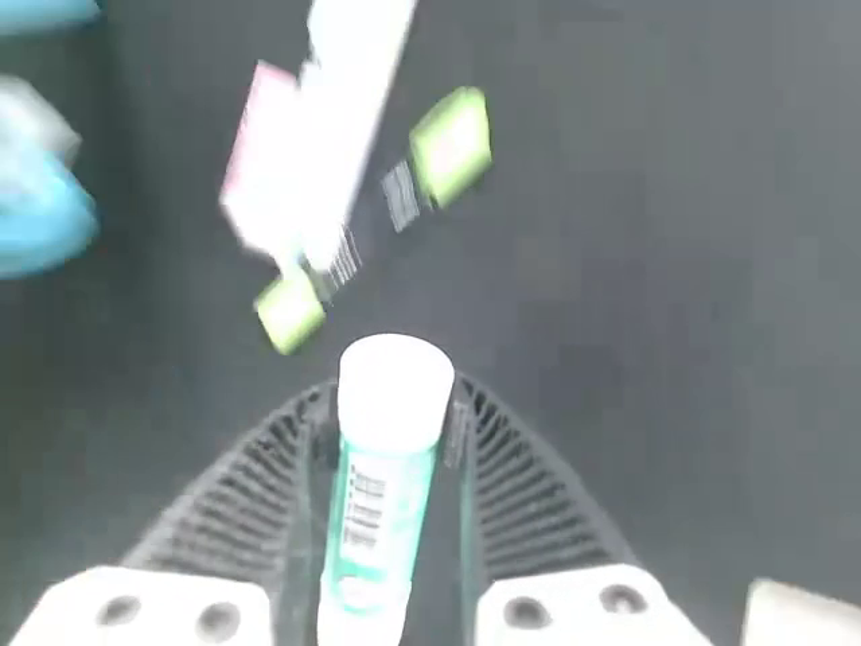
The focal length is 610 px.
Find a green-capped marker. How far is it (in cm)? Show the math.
Position in the image: (450, 141)
Edges: (426, 115), (482, 171)
Apparent size = sqrt((482 - 426)^2 + (171 - 115)^2) = 79 px
Physical size ≈ 3.9 cm
Distance = focal length * physical size / apparent size = 610 * 3.9 / 79 = 30.1 cm
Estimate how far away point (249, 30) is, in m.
0.28
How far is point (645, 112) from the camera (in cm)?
33.3
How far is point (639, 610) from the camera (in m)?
0.08
